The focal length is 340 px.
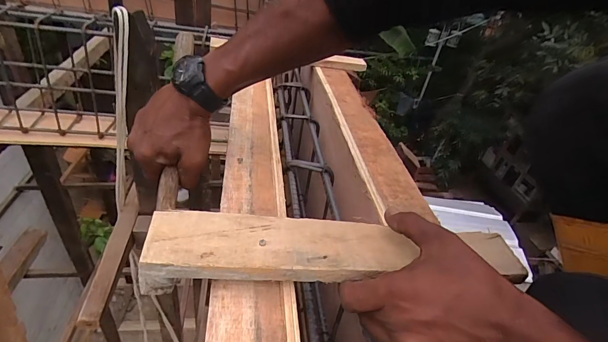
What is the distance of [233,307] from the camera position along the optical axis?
268 millimetres

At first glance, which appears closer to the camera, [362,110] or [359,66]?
[362,110]

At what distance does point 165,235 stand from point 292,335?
0.410 ft

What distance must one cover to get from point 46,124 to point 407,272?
50.68 inches

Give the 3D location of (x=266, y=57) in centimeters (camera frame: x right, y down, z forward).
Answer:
(-3.9, -11.7, 35.4)

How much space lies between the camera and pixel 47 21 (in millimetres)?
916

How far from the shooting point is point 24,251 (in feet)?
5.929

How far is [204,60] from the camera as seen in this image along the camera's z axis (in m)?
0.361

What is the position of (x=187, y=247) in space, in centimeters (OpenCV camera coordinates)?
(-9.2, 6.0, 27.0)

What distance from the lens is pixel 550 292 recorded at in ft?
0.905

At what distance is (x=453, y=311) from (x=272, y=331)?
0.431 ft

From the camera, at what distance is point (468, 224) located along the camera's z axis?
2551 millimetres

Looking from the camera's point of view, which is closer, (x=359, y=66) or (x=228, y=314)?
(x=228, y=314)

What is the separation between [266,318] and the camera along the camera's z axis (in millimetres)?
266

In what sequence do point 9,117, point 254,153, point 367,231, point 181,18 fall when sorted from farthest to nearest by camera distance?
point 181,18 > point 9,117 > point 254,153 > point 367,231

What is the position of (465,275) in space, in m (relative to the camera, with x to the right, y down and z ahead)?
(0.118, 0.076, 0.251)

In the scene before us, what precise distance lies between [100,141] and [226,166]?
0.845 m

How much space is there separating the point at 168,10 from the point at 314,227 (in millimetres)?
2247

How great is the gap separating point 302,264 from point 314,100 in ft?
1.670

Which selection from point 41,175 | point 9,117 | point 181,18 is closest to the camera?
point 9,117

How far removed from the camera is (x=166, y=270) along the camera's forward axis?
0.846ft

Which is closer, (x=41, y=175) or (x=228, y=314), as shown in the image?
(x=228, y=314)

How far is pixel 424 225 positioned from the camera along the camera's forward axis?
29.1 centimetres
